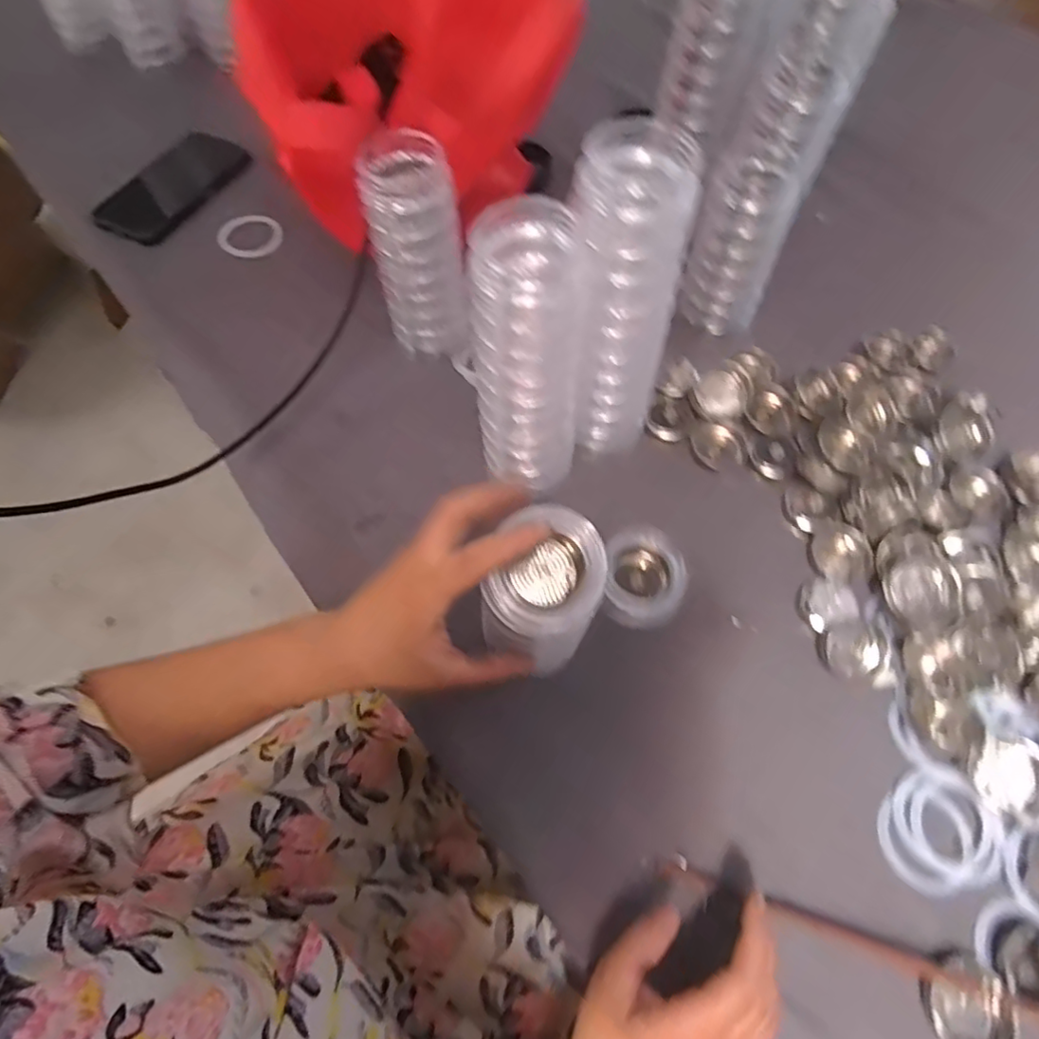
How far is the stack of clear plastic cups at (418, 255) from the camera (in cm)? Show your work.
Edges: (395, 129), (436, 356)
Real size ≈ 18.1 cm
Size in the image = √((436 - 395)² + (356 - 129)²) = 231 px
Focal length ≈ 600 px
Depth = focal length · real size / size in the image = 600 · 18.1 / 231 = 47.0 cm
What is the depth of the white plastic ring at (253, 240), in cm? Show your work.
Edges: (215, 237), (283, 237)
Real size ≈ 6.9 cm
Size in the image = 283 - 215 = 68 px
Depth = focal length · real size / size in the image = 600 · 6.9 / 68 = 60.9 cm
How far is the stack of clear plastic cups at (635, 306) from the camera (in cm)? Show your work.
Edges: (650, 118), (579, 446)
Real size ≈ 22.4 cm
Size in the image = √((650 - 579)² + (446 - 118)²) = 336 px
Depth = focal length · real size / size in the image = 600 · 22.4 / 336 = 40.0 cm
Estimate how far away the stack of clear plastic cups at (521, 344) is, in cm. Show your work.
Edges: (530, 195), (530, 488)
Real size ≈ 19.5 cm
Size in the image = 488 - 195 = 293 px
Depth = focal length · real size / size in the image = 600 · 19.5 / 293 = 39.9 cm
